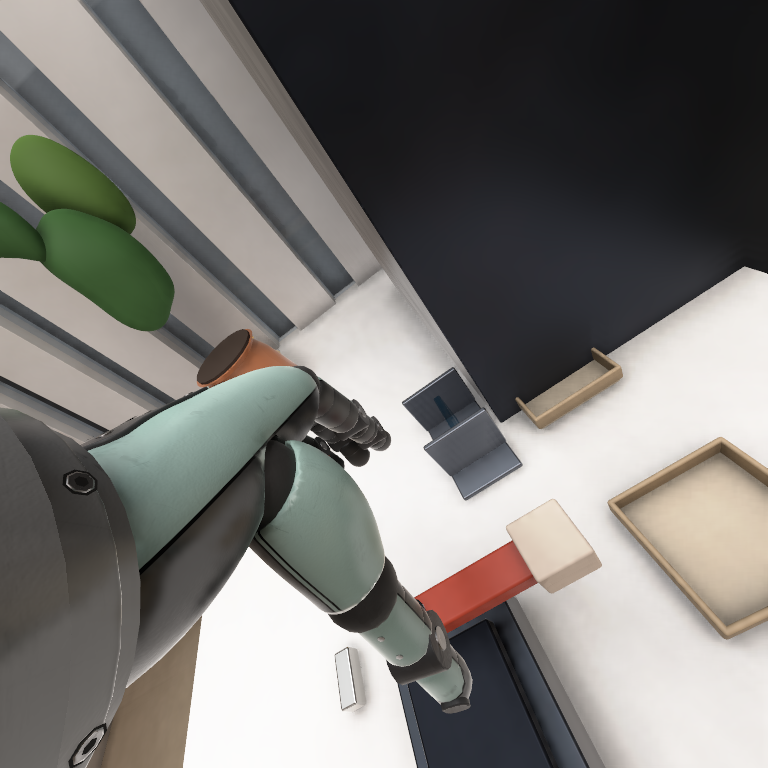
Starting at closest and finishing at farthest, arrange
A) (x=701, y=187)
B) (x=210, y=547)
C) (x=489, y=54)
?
1. (x=210, y=547)
2. (x=489, y=54)
3. (x=701, y=187)

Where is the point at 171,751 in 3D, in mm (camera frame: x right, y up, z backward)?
(-700, -1211, -1176)

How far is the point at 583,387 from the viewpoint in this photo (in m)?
0.330

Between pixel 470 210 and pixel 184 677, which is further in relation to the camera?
pixel 184 677

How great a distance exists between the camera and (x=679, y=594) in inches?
9.12

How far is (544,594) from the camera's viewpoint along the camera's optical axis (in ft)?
0.888

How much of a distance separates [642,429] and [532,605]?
0.170 m

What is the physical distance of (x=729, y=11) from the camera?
0.211 m

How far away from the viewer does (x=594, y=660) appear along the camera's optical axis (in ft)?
0.770

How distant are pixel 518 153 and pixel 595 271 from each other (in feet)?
0.412

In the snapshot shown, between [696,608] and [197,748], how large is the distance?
45.2 cm

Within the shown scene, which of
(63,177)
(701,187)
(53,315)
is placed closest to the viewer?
(701,187)

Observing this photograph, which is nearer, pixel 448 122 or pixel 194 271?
pixel 448 122

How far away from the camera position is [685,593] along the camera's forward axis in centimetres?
22.0

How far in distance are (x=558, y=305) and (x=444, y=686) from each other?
284mm

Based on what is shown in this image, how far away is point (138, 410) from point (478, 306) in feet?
2.753

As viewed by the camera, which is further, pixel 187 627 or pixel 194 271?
pixel 194 271

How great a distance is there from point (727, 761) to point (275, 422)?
0.293m

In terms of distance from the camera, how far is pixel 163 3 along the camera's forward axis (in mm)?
480

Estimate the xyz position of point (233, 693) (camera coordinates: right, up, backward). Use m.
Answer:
(-0.153, -0.314, -0.362)

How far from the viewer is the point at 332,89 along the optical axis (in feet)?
0.607

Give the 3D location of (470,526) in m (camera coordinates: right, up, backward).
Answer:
(0.081, -0.133, -0.332)

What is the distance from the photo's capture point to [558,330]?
32.4 cm
